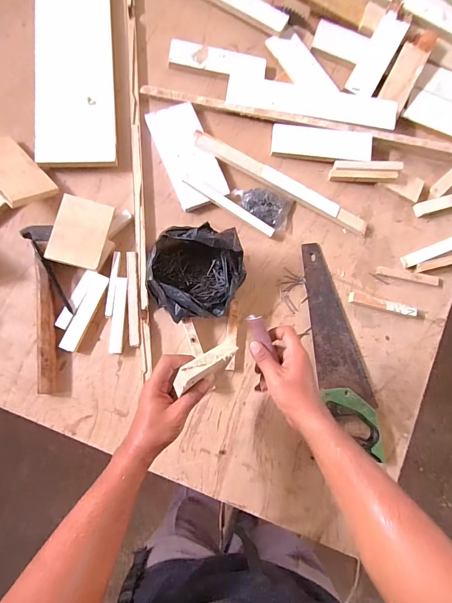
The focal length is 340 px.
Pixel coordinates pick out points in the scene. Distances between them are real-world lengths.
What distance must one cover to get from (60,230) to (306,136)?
0.530 meters

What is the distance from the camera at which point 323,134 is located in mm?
717

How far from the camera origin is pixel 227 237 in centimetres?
59.0

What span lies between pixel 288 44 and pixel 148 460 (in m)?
0.867

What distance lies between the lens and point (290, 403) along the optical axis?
443 millimetres

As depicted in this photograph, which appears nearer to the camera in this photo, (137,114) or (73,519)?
(73,519)

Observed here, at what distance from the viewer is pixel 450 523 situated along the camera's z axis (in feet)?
4.124

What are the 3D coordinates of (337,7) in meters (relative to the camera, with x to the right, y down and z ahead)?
(0.250, -0.657, 0.751)

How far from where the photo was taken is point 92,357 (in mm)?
625

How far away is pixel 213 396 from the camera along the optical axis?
639mm

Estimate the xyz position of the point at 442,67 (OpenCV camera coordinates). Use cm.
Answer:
(49.0, -52.8, 76.1)

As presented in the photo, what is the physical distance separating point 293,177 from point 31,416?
27.04 inches

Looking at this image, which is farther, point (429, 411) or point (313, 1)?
point (429, 411)

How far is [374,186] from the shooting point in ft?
2.403

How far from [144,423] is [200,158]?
512 millimetres

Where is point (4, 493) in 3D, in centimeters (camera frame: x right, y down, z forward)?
(-79.4, 68.9, 121.7)

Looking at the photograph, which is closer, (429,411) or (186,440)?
(186,440)

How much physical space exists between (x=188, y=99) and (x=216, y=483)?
755 millimetres

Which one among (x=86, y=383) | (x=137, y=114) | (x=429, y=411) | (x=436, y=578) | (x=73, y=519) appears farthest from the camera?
(x=429, y=411)

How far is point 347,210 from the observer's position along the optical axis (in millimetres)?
718

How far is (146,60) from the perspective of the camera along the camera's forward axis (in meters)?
0.709

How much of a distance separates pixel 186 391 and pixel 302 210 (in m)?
0.463

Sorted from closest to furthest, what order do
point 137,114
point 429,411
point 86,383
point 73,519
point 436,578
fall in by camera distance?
point 436,578 < point 73,519 < point 86,383 < point 137,114 < point 429,411
